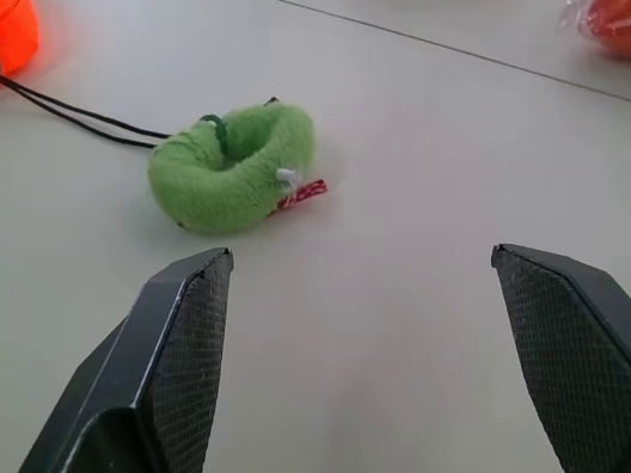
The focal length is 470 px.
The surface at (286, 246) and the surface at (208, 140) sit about six centimetres from each other.
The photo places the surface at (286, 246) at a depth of eighteen centimetres.
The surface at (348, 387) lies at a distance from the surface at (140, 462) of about seven centimetres.
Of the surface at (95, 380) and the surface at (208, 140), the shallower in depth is the surface at (95, 380).
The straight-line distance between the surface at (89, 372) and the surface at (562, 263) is eight centimetres.
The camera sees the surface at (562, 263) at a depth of eight centimetres.
